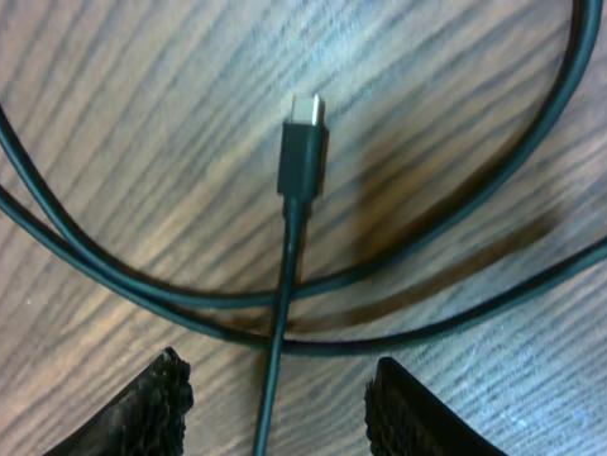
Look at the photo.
pixel (262, 379) depth (from camera): 136 mm
pixel (28, 43) to pixel (493, 293) dist: 160 mm
lens-to-pixel (0, 138) distance: 129 mm
viewer distance to pixel (493, 293): 118 mm
farthest of pixel (28, 43) and pixel (19, 342): Pixel (19, 342)
